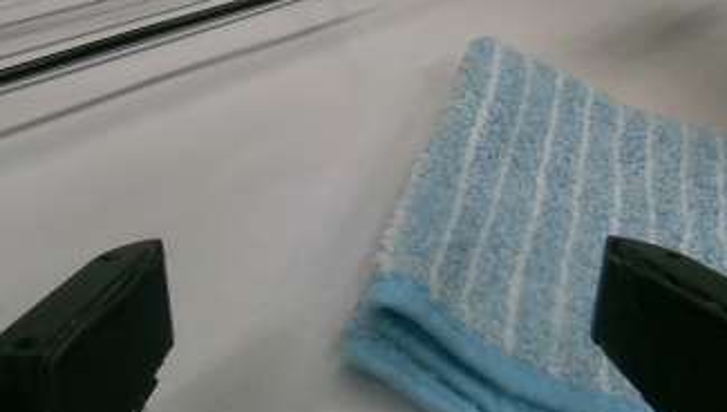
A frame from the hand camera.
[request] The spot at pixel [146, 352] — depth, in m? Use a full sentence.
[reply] The estimated depth of the spot at pixel [146, 352] from the camera is 0.076 metres.
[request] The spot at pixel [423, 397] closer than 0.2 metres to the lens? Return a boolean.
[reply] True
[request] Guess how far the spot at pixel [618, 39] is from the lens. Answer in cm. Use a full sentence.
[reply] The depth of the spot at pixel [618, 39] is 26.8 centimetres.
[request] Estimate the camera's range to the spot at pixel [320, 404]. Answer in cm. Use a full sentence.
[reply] The estimated depth of the spot at pixel [320, 404] from the camera is 13.2 centimetres.
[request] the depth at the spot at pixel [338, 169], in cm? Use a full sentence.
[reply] The spot at pixel [338, 169] is at a depth of 18.1 centimetres.
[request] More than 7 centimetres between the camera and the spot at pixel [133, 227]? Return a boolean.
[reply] True
